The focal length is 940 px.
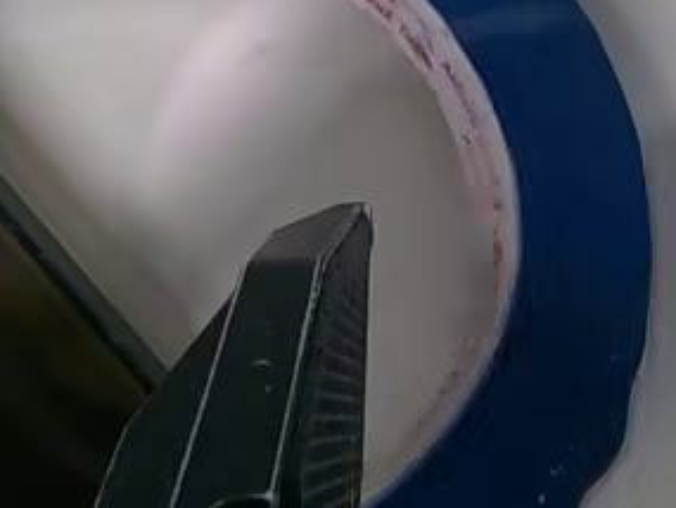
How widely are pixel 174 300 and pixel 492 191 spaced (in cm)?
4.6

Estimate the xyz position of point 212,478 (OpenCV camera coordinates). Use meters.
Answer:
(-0.008, 0.015, 0.064)

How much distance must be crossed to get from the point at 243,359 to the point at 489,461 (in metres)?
0.044

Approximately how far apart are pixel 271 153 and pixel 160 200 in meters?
0.017

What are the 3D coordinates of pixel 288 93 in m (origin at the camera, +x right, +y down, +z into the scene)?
(-0.007, -0.023, 0.135)

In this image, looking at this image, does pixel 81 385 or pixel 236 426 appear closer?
pixel 236 426

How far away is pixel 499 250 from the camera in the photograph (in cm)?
11.7

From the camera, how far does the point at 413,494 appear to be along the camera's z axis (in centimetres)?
10.5

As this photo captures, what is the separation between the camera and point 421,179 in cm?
13.1

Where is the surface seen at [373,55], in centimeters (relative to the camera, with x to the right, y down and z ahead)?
(0.5, -2.9, 13.5)

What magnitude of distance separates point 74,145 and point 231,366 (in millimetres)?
74

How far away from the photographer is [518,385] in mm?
108

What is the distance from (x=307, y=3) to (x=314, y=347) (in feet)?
0.253

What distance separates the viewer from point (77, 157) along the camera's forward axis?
135 mm

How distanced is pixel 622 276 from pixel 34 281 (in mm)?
76

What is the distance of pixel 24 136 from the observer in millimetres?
135

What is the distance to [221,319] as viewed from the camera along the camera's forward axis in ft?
0.252

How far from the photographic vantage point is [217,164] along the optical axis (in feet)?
0.439

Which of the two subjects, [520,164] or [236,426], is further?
[520,164]

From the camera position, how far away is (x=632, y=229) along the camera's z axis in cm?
11.5

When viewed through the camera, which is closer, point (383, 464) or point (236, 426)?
point (236, 426)
